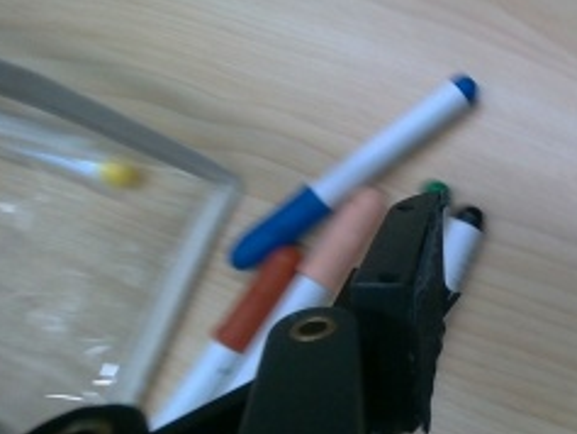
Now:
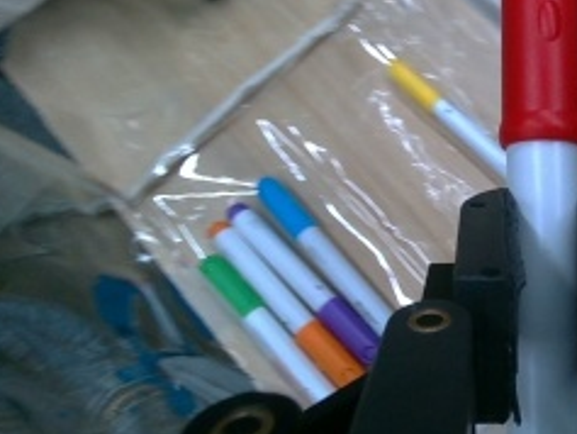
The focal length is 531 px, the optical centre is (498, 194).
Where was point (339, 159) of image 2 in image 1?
out of view
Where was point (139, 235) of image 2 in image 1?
out of view
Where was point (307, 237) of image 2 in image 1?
out of view
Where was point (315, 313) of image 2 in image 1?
out of view
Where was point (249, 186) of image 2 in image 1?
out of view
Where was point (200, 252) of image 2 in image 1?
out of view
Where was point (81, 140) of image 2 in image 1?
out of view
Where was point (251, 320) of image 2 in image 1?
out of view
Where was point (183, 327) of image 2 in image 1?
out of view
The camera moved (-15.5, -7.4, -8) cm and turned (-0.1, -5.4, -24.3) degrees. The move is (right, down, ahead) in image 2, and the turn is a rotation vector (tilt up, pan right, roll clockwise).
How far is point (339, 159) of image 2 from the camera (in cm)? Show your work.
In image 1: out of view, so can't triangulate
Depth by eye ~ 35.0 cm
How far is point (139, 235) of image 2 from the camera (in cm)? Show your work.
In image 1: out of view, so can't triangulate
Depth by eye ~ 33.1 cm
